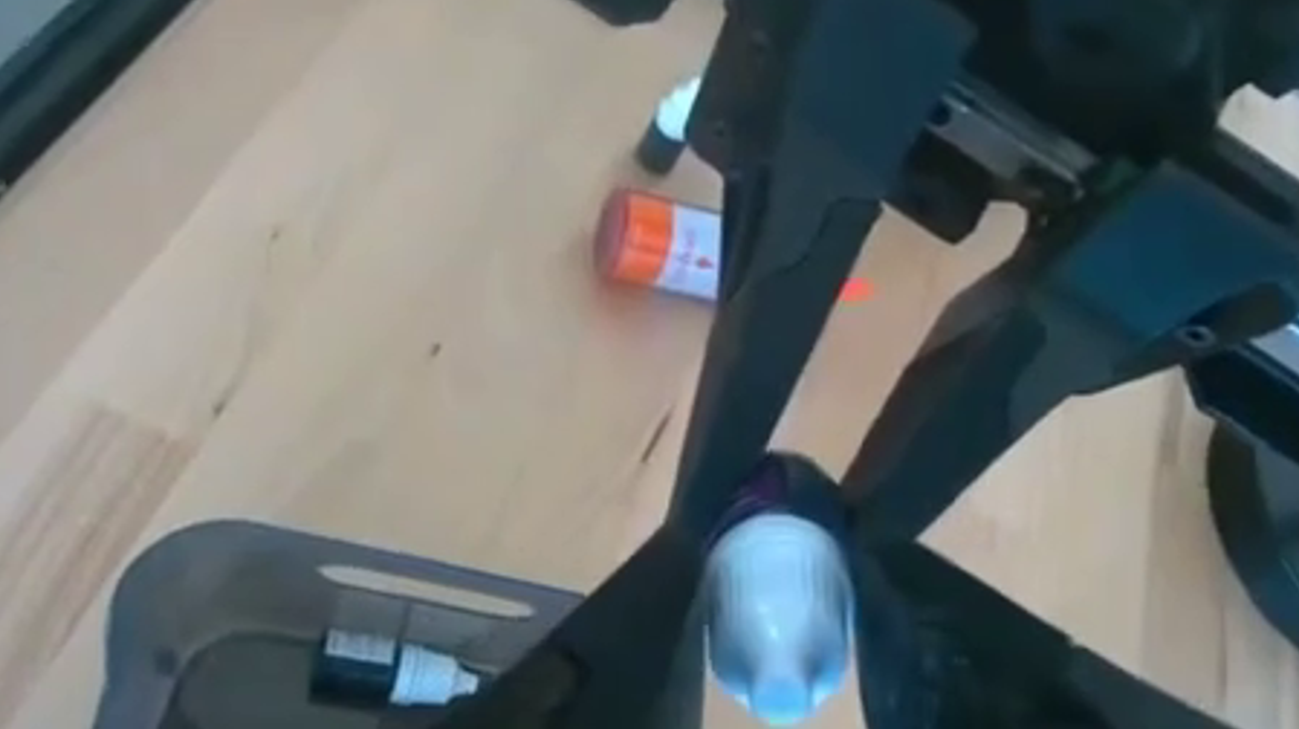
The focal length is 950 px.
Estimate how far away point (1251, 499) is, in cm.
46.6
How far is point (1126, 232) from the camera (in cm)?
14.0
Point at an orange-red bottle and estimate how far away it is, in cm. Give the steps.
Position in the image: (672, 241)
Opposite edges: (651, 286), (670, 201)
Apparent span = sqrt((670 - 651)**2 + (286 - 201)**2) = 87 px
Physical span ~ 3.4 cm
Depth = focal length * physical span / apparent span = 950 * 3.4 / 87 = 37.1 cm
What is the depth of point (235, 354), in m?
0.320
